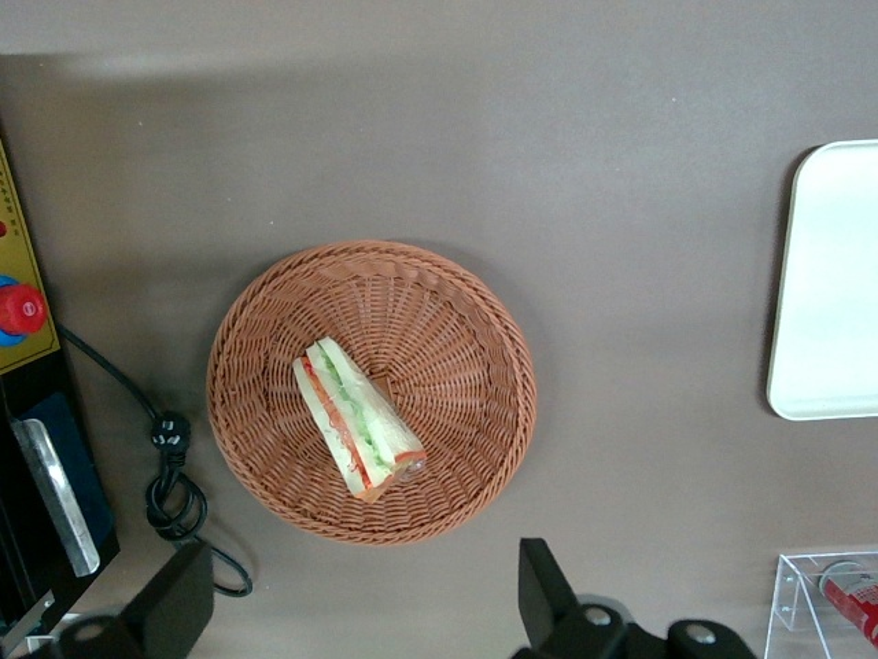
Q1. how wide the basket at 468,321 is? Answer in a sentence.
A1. The estimated width of the basket at 468,321 is 29.1 centimetres.

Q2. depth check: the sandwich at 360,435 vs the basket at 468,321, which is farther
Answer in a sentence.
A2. Between the sandwich at 360,435 and the basket at 468,321, the more distant from the lens is the basket.

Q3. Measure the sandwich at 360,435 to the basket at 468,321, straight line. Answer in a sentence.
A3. The sandwich at 360,435 and the basket at 468,321 are 14.6 centimetres apart.

